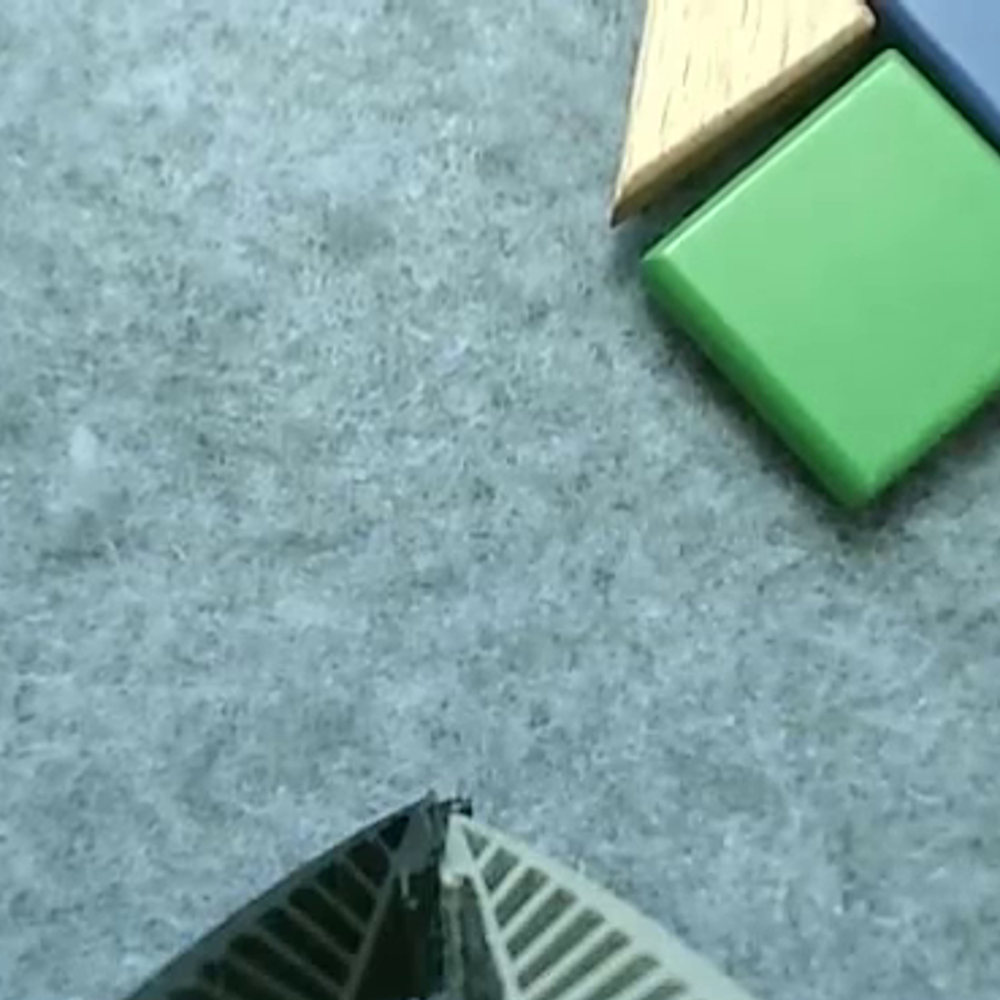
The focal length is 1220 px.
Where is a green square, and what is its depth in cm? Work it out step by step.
Location: (871, 283)
Opposite edges: (765, 154), (984, 398)
Span in pixels = √((984 − 765)² + (398 − 154)²) = 328 px
Real span ≈ 3.4 cm
Depth = focal length × real span ÷ span in pixels = 1220 × 3.4 ÷ 328 = 12.6 cm
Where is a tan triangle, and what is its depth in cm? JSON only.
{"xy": [719, 60], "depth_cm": 13.0}
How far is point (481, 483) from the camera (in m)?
0.14
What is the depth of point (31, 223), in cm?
14.1
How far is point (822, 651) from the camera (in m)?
0.13
